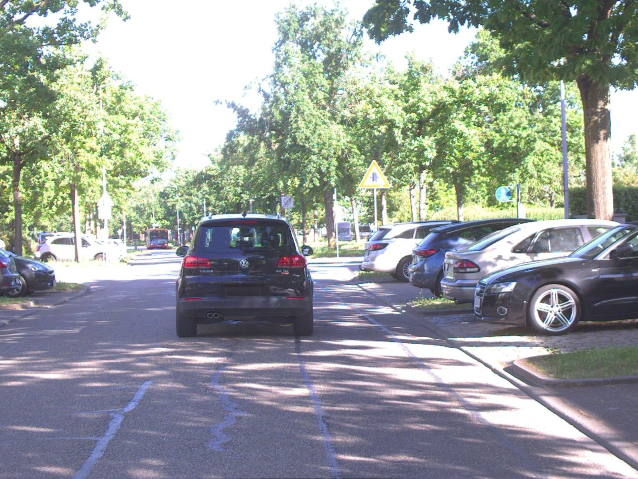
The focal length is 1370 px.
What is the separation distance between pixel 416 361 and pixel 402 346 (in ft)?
6.04

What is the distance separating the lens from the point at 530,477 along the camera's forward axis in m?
8.30

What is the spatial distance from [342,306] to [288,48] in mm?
41158

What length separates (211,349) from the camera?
16.6 m

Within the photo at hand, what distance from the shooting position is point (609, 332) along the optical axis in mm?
17349

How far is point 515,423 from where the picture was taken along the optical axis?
34.6 feet

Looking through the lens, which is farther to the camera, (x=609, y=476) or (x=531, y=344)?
(x=531, y=344)

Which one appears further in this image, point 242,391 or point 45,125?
point 45,125

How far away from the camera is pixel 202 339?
17.8 metres

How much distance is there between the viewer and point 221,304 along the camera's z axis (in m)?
17.3

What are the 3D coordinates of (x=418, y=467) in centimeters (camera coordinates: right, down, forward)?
(63, 144, 869)

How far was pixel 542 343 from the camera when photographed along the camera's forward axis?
1638 centimetres

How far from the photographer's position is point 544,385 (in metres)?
12.8

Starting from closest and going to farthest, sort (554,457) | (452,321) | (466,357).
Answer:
(554,457) → (466,357) → (452,321)

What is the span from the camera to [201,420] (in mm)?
10660

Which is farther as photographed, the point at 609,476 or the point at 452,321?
the point at 452,321

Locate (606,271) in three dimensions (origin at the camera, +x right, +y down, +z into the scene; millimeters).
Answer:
(3589, 398, 17098)

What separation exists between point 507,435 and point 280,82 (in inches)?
2138

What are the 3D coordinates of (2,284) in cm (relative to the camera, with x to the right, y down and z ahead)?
(-718, 102, 3096)

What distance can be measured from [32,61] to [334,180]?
112 feet

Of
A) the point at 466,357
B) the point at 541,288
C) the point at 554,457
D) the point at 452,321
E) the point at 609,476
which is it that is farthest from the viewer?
the point at 452,321

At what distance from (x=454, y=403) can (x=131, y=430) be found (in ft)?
9.63

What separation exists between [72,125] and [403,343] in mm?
21650
